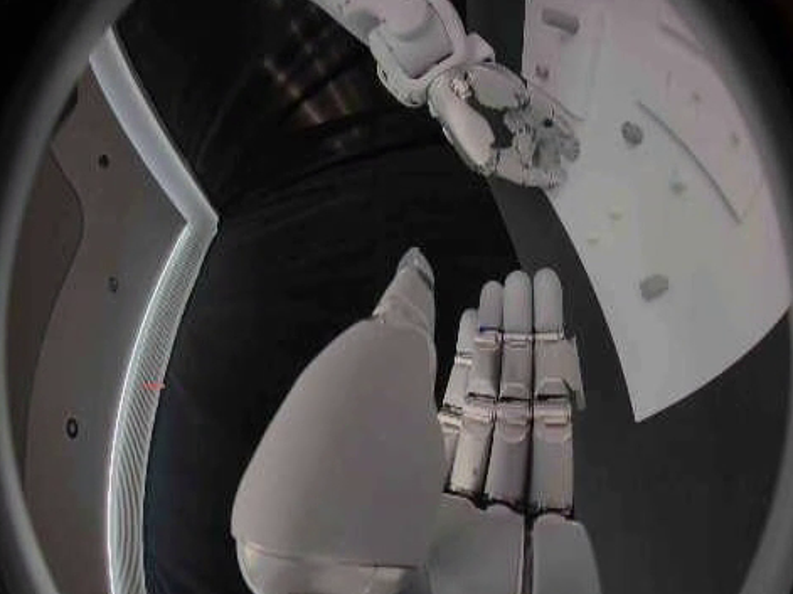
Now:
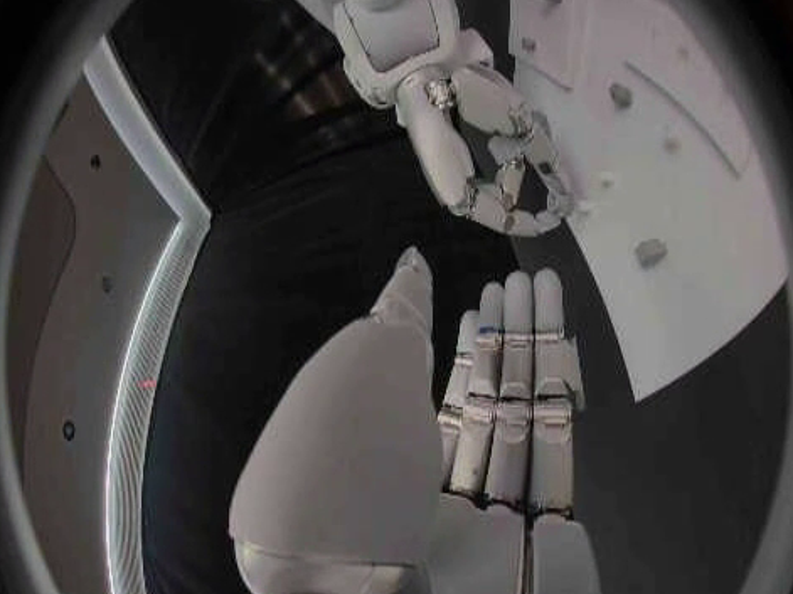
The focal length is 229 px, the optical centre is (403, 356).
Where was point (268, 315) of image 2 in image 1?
[274, 321]
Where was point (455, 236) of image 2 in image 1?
[460, 248]
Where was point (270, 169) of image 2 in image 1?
[277, 175]
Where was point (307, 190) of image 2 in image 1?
[314, 198]
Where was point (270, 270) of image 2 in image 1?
[276, 276]
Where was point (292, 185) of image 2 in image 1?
[298, 192]
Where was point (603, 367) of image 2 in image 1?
[603, 381]
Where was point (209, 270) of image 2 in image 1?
[215, 273]
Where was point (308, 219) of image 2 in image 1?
[315, 227]
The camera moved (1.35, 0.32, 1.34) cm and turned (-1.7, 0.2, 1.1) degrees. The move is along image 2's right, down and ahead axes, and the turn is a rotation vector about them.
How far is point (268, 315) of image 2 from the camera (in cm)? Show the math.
Match in image 1: (274, 321)
Lens distortion: too large to triangulate
Depth ≈ 85.0 cm
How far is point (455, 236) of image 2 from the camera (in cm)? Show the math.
Match in image 1: (460, 248)
Lens distortion: too large to triangulate
Depth ≈ 86.5 cm
